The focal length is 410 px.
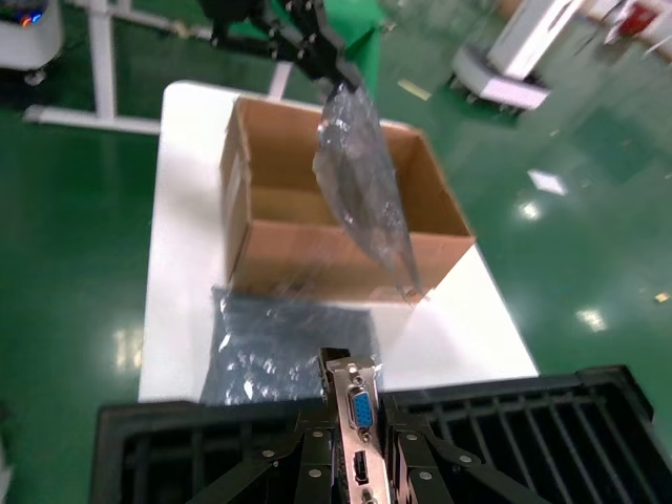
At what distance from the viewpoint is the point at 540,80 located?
126.19 inches

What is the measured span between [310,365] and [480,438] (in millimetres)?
211

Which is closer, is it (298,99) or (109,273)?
(109,273)

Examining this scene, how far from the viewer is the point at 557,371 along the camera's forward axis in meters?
1.740

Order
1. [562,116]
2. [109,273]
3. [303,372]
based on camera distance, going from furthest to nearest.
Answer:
1. [562,116]
2. [109,273]
3. [303,372]

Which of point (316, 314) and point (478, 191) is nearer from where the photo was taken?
point (316, 314)

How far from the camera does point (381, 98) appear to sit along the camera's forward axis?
2.762 meters

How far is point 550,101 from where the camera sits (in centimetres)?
397.4

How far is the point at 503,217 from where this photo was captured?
2.343 m

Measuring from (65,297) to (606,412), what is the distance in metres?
1.290

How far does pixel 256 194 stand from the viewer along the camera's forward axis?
703 mm

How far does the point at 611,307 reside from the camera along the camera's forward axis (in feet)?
7.125

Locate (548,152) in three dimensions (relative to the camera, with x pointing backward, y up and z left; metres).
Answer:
(-3.171, 0.792, -1.633)

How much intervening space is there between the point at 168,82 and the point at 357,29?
41.09 inches

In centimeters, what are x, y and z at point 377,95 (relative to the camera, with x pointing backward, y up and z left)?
(-277.8, 108.1, -26.6)

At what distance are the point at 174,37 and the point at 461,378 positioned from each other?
2373mm

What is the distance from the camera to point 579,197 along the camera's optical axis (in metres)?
2.847

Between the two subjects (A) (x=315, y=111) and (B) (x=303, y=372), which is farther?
(A) (x=315, y=111)

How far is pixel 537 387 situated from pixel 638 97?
20.864 ft

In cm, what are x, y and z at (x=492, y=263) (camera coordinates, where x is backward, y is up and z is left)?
(-204.6, -4.1, -77.1)

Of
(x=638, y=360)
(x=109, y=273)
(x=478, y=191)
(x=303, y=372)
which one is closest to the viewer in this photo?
(x=303, y=372)

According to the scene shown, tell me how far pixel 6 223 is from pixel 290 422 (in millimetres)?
1337

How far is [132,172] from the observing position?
1.528m
